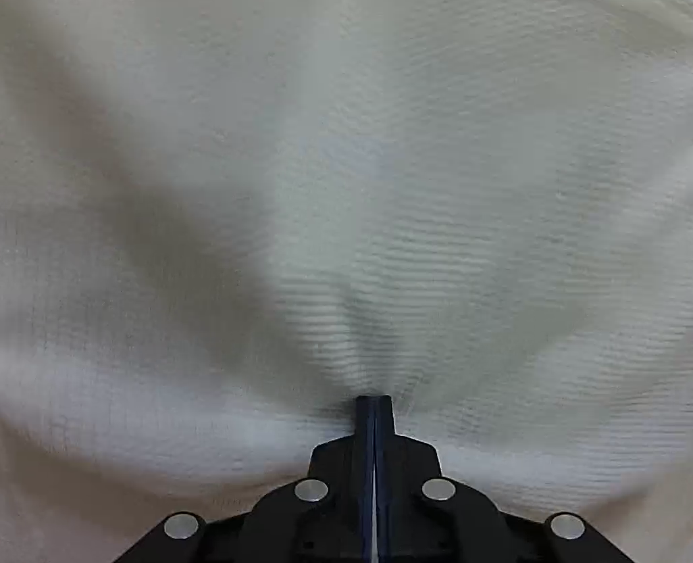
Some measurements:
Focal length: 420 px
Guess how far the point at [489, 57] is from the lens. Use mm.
About 108 mm.
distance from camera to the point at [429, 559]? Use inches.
About 2.5 in.
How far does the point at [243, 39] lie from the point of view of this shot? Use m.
About 0.108 m.
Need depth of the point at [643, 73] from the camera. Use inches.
About 4.0 in.
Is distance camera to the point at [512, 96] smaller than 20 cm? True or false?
True.
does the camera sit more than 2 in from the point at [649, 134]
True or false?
True.
